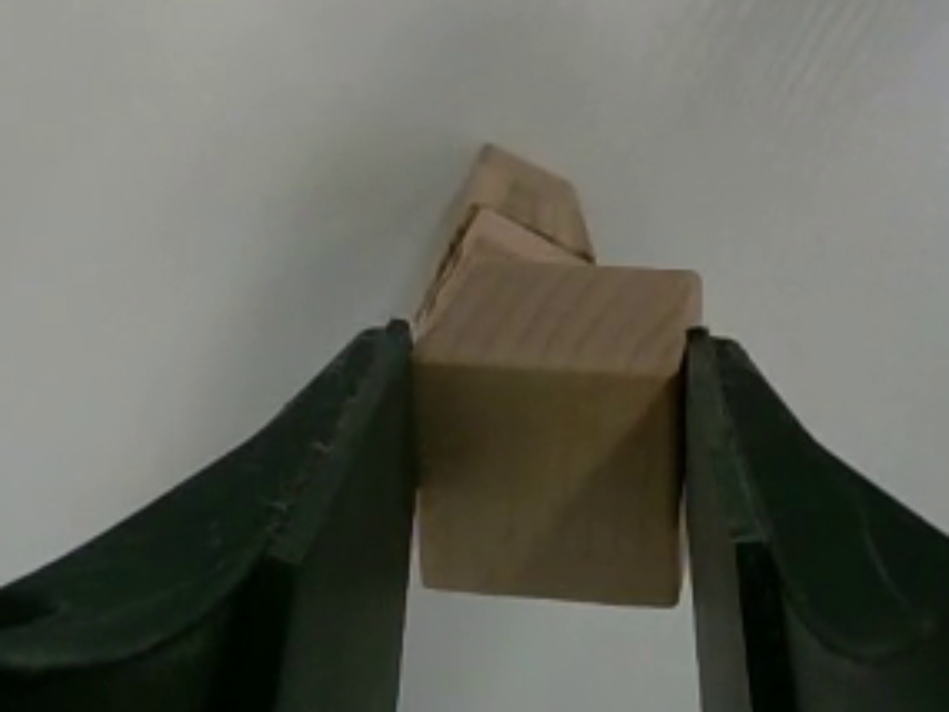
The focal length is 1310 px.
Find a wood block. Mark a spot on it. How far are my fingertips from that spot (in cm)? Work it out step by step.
Where the fingertips would meet: pixel (552, 353), depth ≈ 14.9 cm
Wood block: pixel (544, 357), depth ≈ 13.9 cm
Forward = object depth - fingertip depth = 13.9 - 14.9 = -1.0 cm
Right of the fingertips ≈ 0.0 cm
Down from the fingertips ≈ -0.1 cm
Distance = sqrt(forward^2 + right^2 + down^2) = sqrt((-1.0)^2 + 0.0^2 + (-0.1)^2) = 1.0 cm
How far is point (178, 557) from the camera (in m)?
0.081
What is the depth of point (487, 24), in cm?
38.2
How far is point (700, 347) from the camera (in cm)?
13.4
